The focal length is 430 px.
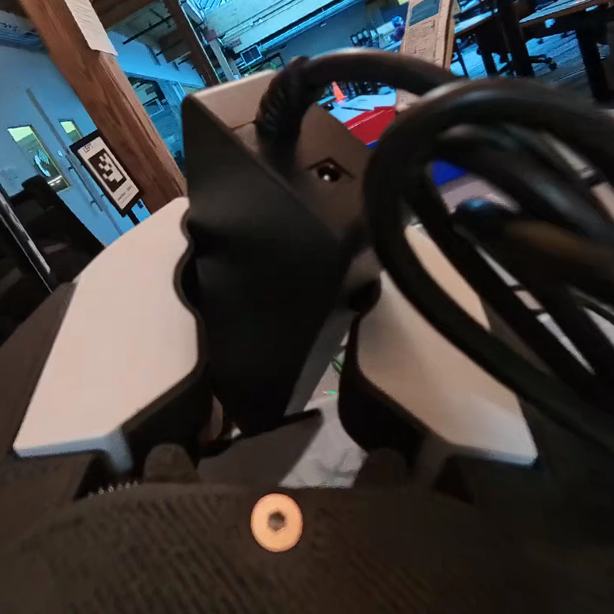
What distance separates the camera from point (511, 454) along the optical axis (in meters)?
0.070

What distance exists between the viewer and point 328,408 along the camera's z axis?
0.450 meters

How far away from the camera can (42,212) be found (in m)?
1.019

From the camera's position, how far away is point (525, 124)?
5.2cm

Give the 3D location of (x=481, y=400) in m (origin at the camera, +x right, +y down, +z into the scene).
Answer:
(0.028, 0.014, 0.076)

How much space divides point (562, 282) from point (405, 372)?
3.0 cm

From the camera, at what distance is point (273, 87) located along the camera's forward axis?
75 mm

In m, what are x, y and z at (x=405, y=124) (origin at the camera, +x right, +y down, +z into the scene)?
(0.013, -0.025, 0.055)

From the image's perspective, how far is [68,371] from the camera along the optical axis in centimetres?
7.4

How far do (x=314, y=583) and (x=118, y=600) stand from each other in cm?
2.0

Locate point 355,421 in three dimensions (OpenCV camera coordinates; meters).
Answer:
(0.008, 0.019, 0.083)

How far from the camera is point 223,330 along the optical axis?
12.0cm

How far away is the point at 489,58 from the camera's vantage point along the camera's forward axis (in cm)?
374.3

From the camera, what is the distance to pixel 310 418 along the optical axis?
0.139 meters
